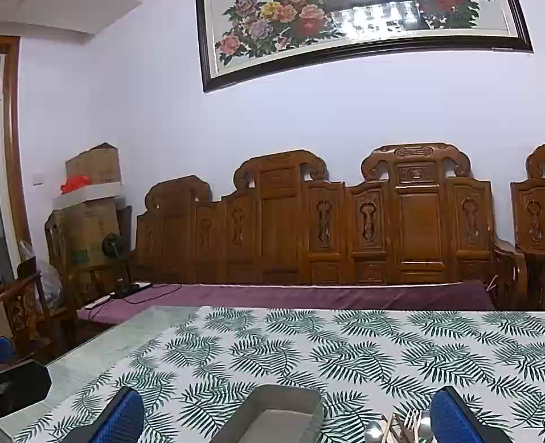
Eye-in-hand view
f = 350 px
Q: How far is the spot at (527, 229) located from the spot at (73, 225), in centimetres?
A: around 254.4 cm
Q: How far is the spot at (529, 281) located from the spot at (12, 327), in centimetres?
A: around 197.7 cm
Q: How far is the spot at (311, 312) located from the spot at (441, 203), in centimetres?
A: around 88.7 cm
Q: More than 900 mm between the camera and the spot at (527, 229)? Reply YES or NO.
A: YES
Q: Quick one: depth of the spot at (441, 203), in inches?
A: around 58.5 in
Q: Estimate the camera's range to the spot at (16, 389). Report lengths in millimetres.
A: around 105 mm
